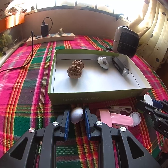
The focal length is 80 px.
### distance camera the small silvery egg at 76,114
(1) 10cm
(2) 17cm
(1)

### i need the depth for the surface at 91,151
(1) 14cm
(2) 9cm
(2)

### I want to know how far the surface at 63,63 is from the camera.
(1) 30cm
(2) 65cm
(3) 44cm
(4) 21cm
(4)

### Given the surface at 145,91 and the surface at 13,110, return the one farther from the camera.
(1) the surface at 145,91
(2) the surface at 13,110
(1)

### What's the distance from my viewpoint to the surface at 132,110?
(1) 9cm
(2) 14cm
(2)

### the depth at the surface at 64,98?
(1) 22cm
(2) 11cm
(2)

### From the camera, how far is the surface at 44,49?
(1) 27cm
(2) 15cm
(1)

